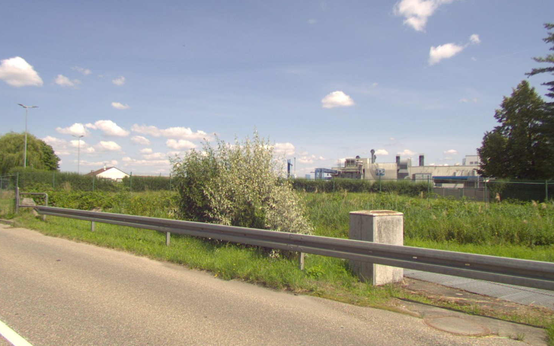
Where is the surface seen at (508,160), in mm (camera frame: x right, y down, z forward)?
(23098, -1235, 39409)

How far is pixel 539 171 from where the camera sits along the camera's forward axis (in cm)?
3826

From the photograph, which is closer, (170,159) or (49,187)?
(170,159)

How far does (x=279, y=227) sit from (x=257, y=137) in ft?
8.89

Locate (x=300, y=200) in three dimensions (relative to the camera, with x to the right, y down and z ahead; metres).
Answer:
(0.46, 0.54, 7.84)

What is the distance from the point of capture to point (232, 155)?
1004 centimetres

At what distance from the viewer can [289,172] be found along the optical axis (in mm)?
9274

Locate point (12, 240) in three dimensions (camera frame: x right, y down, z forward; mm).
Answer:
(-7503, 1869, 10386)

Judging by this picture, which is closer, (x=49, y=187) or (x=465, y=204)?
(x=465, y=204)

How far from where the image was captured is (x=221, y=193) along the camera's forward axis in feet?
29.8

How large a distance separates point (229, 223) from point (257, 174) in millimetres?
1332

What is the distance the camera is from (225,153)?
980cm

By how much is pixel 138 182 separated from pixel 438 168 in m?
63.2

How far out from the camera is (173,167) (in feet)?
34.6

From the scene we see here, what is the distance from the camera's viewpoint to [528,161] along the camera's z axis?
3786 centimetres

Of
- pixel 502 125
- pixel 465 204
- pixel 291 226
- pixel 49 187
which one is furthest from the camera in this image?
pixel 502 125

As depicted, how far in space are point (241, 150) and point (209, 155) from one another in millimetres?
1242

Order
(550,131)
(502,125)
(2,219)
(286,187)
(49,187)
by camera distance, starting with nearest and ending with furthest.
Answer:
(286,187) < (2,219) < (49,187) < (550,131) < (502,125)

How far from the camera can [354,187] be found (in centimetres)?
4074

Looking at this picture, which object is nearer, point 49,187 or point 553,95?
point 49,187

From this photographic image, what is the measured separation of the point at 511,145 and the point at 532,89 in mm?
6120

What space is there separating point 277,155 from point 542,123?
37874 mm

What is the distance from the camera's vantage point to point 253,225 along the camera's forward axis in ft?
28.4
